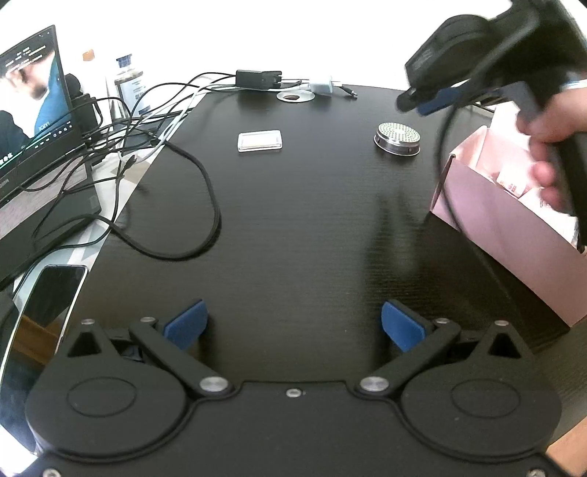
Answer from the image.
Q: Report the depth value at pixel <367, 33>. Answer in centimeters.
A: 38.2 centimeters from the camera.
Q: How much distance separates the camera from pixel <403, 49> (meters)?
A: Maybe 0.395 meters.
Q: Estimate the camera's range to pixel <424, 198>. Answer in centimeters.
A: About 22.5 centimeters from the camera.
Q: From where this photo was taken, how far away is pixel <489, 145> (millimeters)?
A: Maybe 215 millimeters.
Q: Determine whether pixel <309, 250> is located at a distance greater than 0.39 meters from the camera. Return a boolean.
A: false
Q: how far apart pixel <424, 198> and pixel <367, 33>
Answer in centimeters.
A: Just about 37.3 centimeters.
